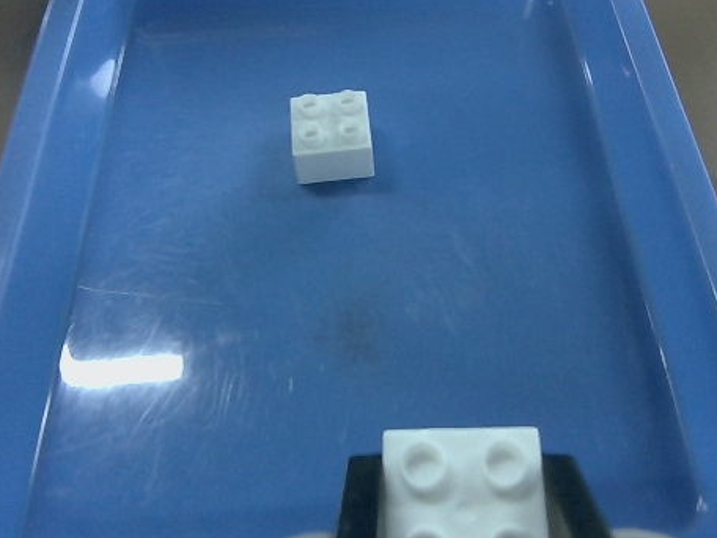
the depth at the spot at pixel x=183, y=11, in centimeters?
37.2 centimeters.
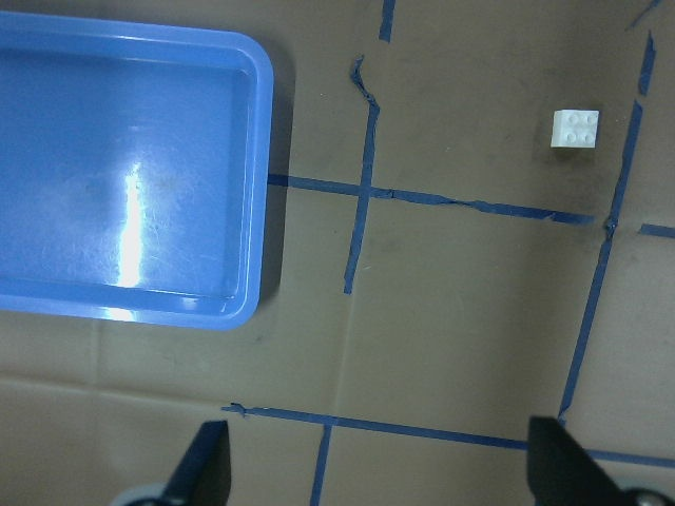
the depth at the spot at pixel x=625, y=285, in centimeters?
47.8 centimeters.
